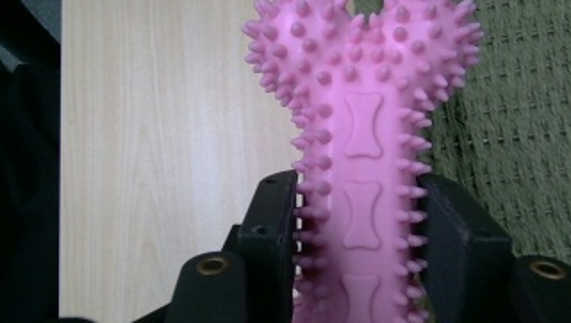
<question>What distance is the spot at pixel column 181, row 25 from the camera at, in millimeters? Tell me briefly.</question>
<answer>About 324 mm.</answer>
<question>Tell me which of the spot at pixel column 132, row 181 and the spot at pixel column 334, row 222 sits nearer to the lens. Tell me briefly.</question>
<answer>Going with the spot at pixel column 334, row 222.</answer>
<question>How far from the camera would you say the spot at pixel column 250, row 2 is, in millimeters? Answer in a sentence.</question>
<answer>I'd estimate 317 mm.</answer>
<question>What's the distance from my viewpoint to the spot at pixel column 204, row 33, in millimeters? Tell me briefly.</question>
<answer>Somewhere near 319 mm.</answer>
